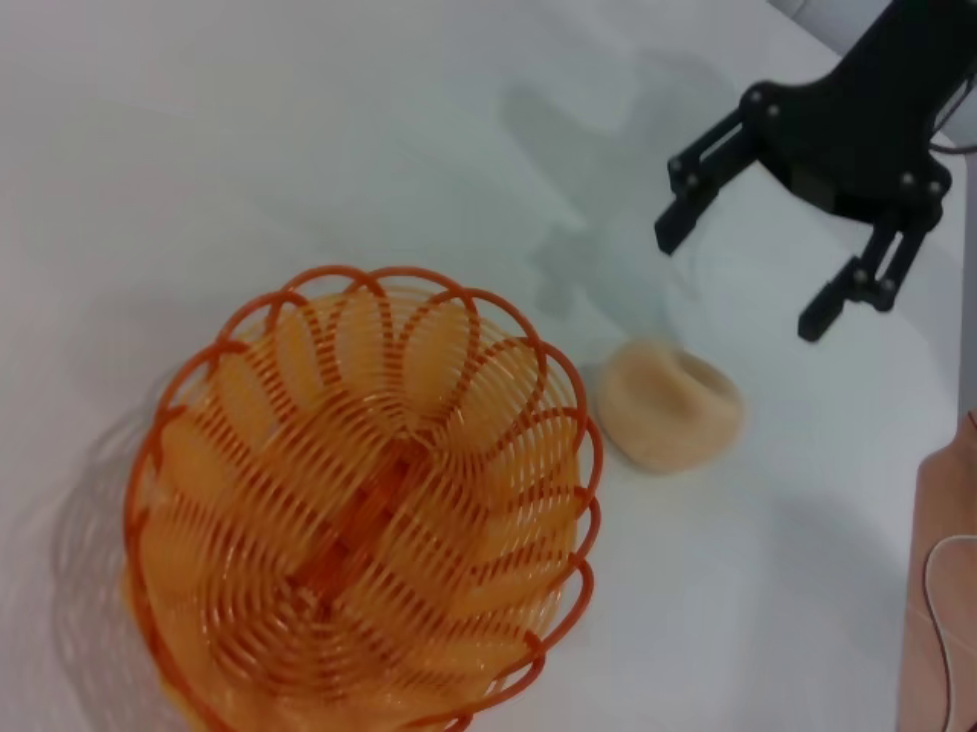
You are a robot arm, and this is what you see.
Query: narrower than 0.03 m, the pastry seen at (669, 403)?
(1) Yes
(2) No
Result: 2
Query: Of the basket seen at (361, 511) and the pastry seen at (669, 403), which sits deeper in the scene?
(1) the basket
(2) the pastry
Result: 2
